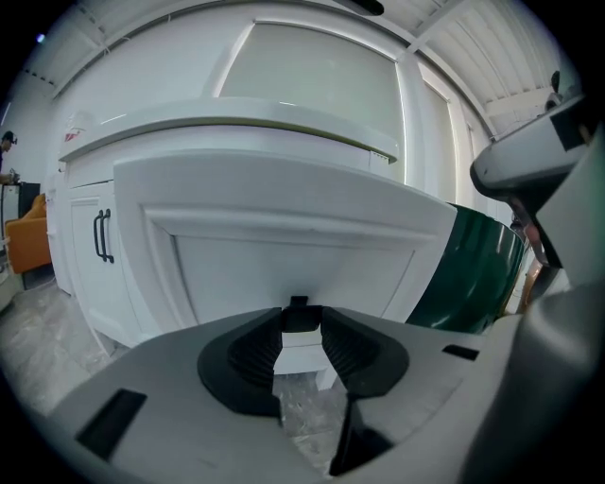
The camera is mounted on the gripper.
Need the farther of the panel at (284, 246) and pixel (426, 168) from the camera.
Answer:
Pixel (426, 168)
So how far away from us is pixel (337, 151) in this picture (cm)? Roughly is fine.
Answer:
24 centimeters
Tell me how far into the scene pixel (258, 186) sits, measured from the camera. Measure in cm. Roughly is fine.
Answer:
8 centimeters
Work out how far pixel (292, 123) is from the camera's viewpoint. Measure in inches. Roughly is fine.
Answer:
8 inches
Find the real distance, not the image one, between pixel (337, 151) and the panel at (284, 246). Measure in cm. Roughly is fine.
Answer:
24 centimeters
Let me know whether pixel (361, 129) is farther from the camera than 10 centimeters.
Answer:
Yep
